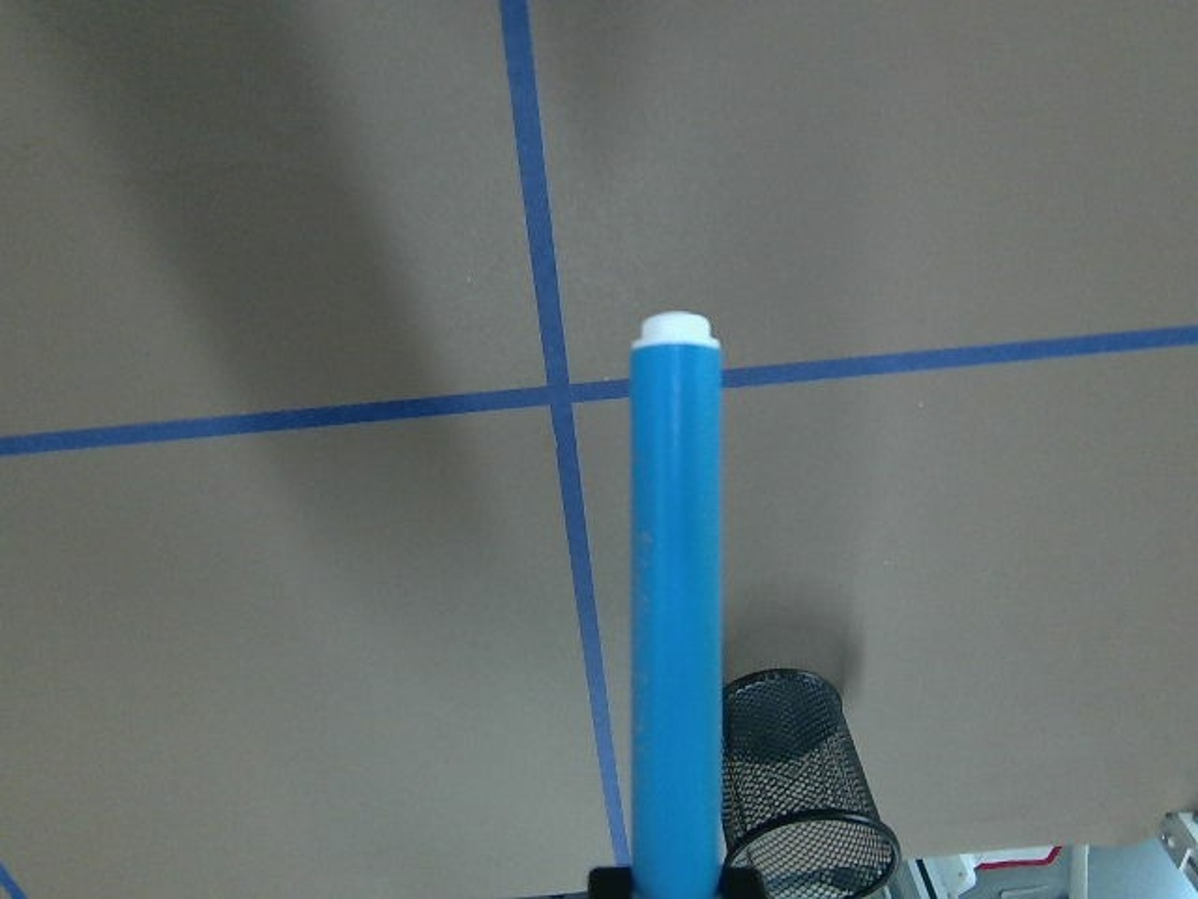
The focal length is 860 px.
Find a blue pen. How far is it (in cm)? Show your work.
Position in the image: (676, 354)
Edges: (634, 606), (720, 605)
Size in the image = sqrt((720 - 634)^2 + (606 - 605)^2) = 86 px
Real size ≈ 1.3 cm
Depth = focal length * real size / size in the image = 860 * 1.3 / 86 = 13.0 cm
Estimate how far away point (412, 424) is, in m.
0.399
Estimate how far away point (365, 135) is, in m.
0.329
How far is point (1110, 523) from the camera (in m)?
0.446
